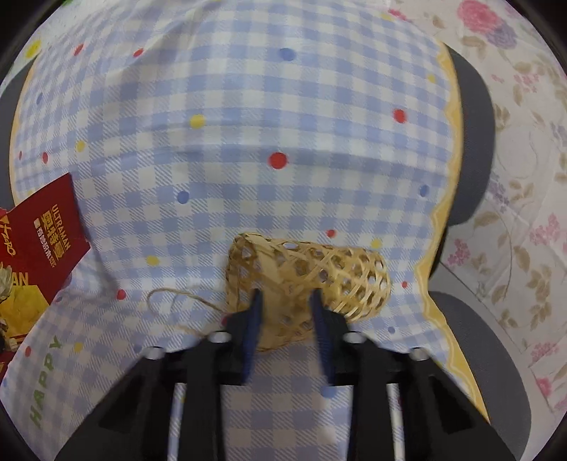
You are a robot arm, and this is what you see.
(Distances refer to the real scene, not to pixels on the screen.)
Distance (the spot at pixel x=262, y=107, the spot at pixel x=330, y=96): 5.9 cm
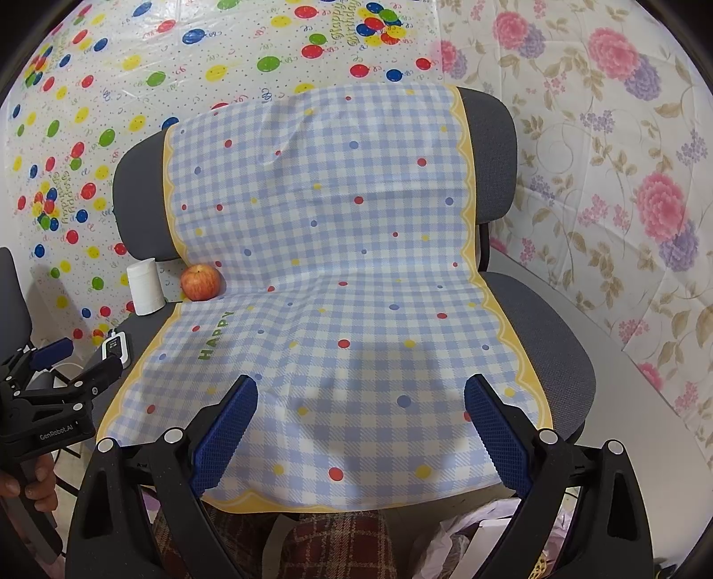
Distance (the spot at pixel x=311, y=217, the spot at pixel x=457, y=426): 39.2 cm
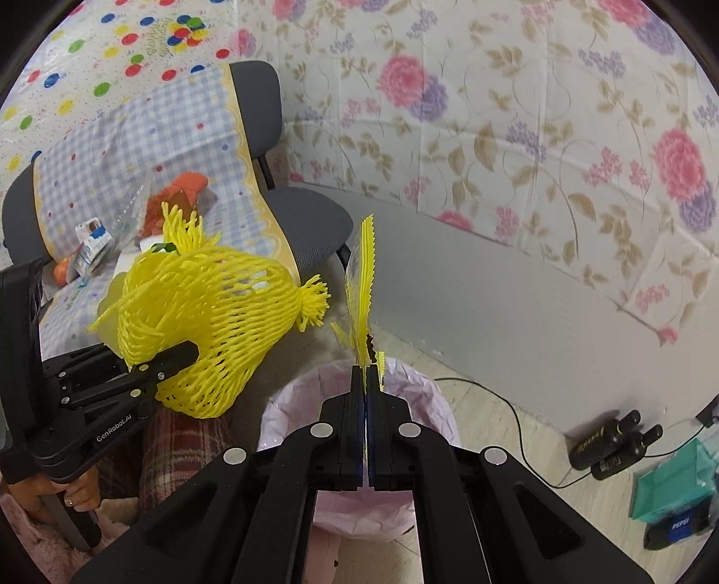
Distance (the spot at pixel x=273, y=417, the spot at pixel x=374, y=317): 54.8 cm
